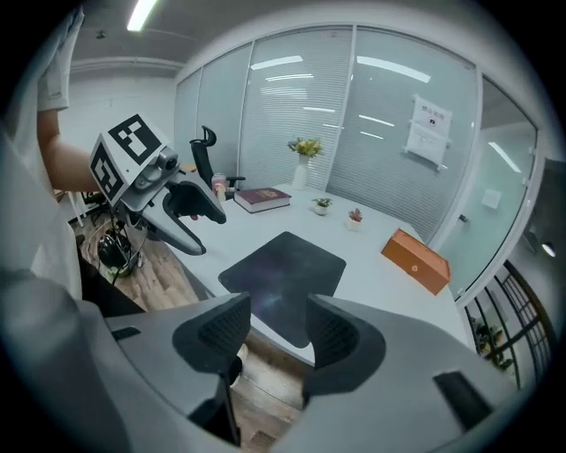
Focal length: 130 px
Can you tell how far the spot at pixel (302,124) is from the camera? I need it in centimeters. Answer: 101.6 cm
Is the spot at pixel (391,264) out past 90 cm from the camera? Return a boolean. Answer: false
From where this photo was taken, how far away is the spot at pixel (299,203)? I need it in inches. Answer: 26.6 in
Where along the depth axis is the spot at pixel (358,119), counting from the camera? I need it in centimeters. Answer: 78.9 cm
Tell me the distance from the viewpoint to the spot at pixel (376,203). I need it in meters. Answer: 0.988 m
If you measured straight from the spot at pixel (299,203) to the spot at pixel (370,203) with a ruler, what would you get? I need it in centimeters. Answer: 76.0 cm
